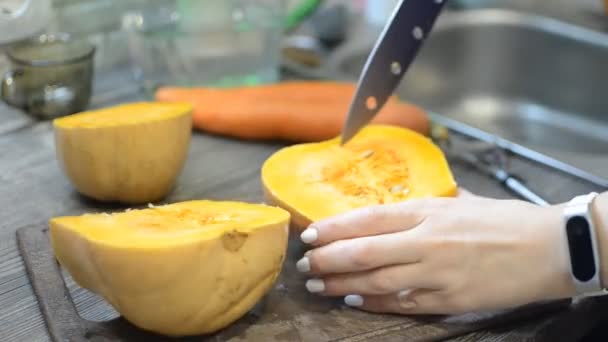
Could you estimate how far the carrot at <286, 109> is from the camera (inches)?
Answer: ~39.9 inches
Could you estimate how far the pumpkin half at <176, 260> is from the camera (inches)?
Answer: ~27.9 inches
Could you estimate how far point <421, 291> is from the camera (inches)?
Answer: ~30.1 inches
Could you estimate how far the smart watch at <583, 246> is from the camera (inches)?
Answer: ~29.6 inches
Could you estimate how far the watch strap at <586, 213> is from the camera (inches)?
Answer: ~29.6 inches
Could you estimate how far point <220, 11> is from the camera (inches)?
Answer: ~45.1 inches
